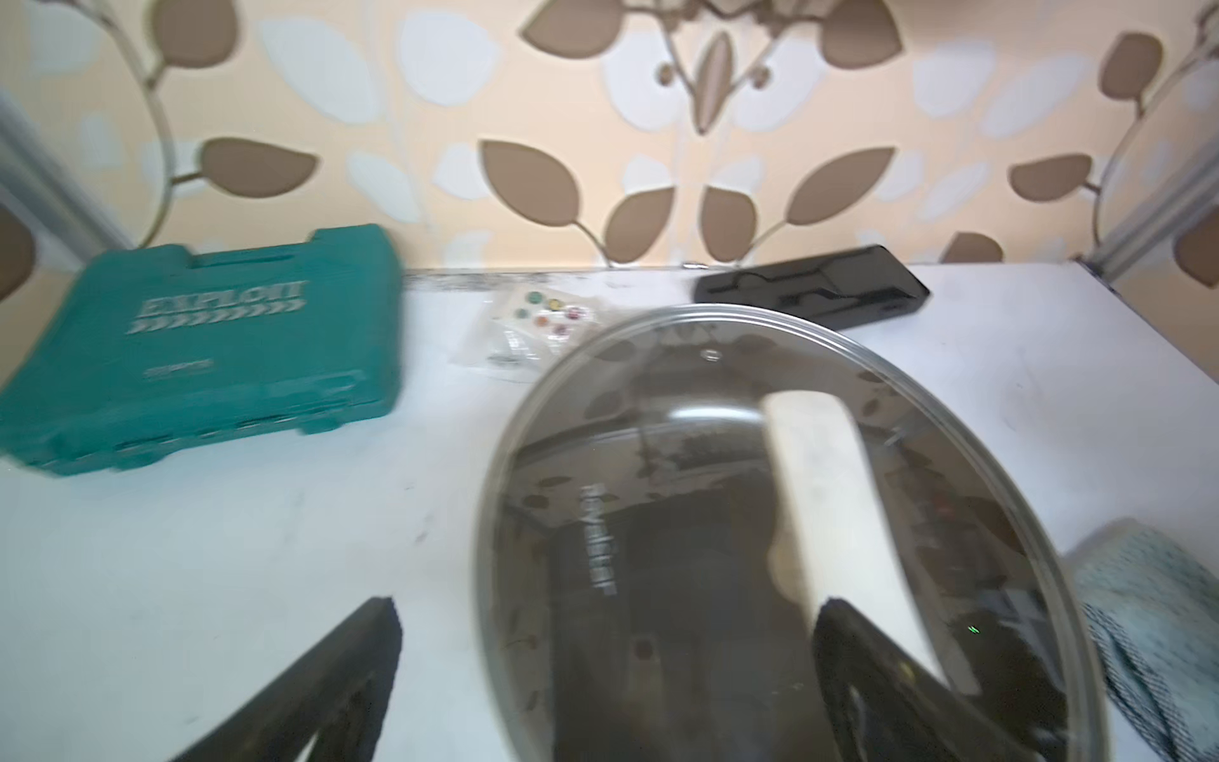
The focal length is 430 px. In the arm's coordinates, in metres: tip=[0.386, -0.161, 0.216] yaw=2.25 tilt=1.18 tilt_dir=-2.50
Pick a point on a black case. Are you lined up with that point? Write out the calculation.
Black case: pixel (811, 290)
Spot straight below the gripper: (574, 711)
Gap right in the picture ≈ 0.233 m
Gap up in the picture ≈ 0.340 m
Picture right, in the arm's axes = (cos(yaw), sin(yaw)) = (cos(2.25), sin(2.25)) = (-0.628, 0.778)
Picture up, in the arm's axes = (-sin(yaw), cos(yaw)) = (-0.778, -0.628)
Move = gap right · picture right + gap up · picture up = 0.233 · (-0.628, 0.778) + 0.340 · (-0.778, -0.628) = (-0.411, -0.032) m
Goal = tip + move = (0.386, -0.161) + (-0.411, -0.032) = (-0.025, -0.193) m
Length of the move = √((-0.411)² + (-0.032)²) = 0.412 m
Lined up (within 0.02 m)? 0.412 ≥ 0.02, so no
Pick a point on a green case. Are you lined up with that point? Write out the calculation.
Green case: pixel (211, 349)
Spot straight below the gripper: (574, 711)
Gap right in the picture ≈ -0.287 m
Gap up in the picture ≈ 0.201 m
Picture right, in the arm's axes = (cos(yaw), sin(yaw)) = (cos(2.25), sin(2.25)) = (-0.628, 0.778)
Picture up, in the arm's axes = (-sin(yaw), cos(yaw)) = (-0.778, -0.628)
Move = gap right · picture right + gap up · picture up = -0.287 · (-0.628, 0.778) + 0.201 · (-0.778, -0.628) = (0.024, -0.350) m
Goal = tip + move = (0.386, -0.161) + (0.024, -0.350) = (0.410, -0.511) m
Length of the move = √(0.024² + (-0.350)²) = 0.351 m
Lined up (within 0.02 m)? 0.351 ≥ 0.02, so no
